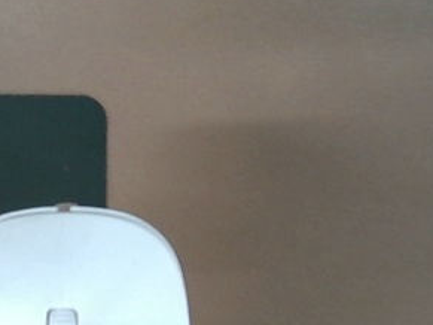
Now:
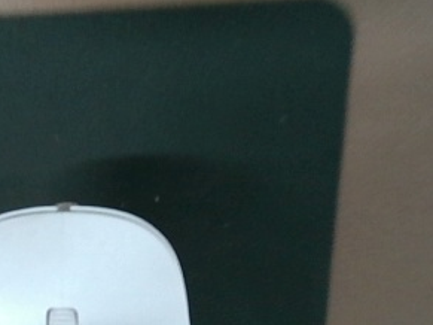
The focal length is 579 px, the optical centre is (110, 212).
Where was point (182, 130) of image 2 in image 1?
[3, 174]
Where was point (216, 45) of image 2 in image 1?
[22, 123]
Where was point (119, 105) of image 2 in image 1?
out of view
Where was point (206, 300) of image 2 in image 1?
hidden
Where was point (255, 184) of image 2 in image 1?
hidden
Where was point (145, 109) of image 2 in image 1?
out of view
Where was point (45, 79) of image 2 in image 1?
out of view
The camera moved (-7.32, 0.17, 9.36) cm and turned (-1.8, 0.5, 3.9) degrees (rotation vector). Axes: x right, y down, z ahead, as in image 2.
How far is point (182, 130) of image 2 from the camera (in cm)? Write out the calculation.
In image 1: (3, 174)
Lens distortion: small
Without the rotation = (3, 174) rotated by (1.8, -0.5, -3.9) degrees = (-5, 163)
Parallax in x = -5 - 182 = -187 px
Pixels from centre = -5 - 110 = -115 px
Depth = (focal length · move right - pixels from centre · move ahead) / parallax = (579 · (-7.32) - (-115) · 9.36) / (-187) = (-4238.28 - (-1076.4)) / (-187) = -3161.88 / (-187) = 16.9 cm
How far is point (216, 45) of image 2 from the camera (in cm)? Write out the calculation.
In image 1: (22, 123)
Lens distortion: small
Without the rotation = (22, 123) rotated by (1.8, -0.5, -3.9) degrees = (10, 111)
Parallax in x = 10 - 216 = -206 px
Pixels from centre = 10 - 110 = -100 px
Depth = (focal length · move right - pixels from centre · move ahead) / parallax = (579 · (-7.32) - (-100) · 9.36) / (-206) = (-4238.28 - (-936)) / (-206) = -3302.28 / (-206) = 16.0 cm
